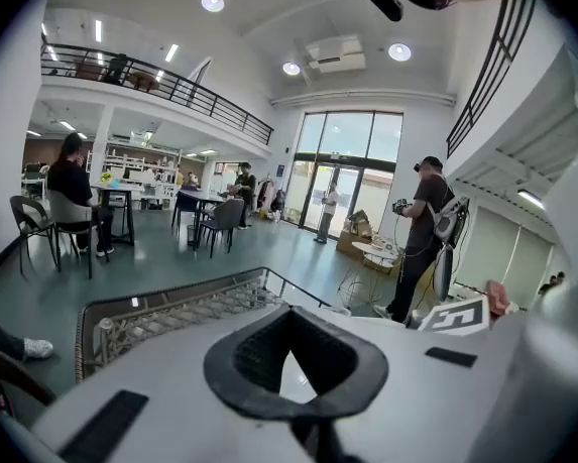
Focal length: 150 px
The z-distance from the camera to the surface at (335, 226) is 4.62 m.
The scene depth at the surface at (296, 194) is 5.37 m.
As the crow flies, the surface at (296, 194) to the surface at (377, 216) is 2.81 m.
In the real scene, the surface at (287, 194) and the surface at (367, 205) are separated by 2.80 m, point to point.
From where the picture was taken, the surface at (241, 158) is about 5.86 m away.
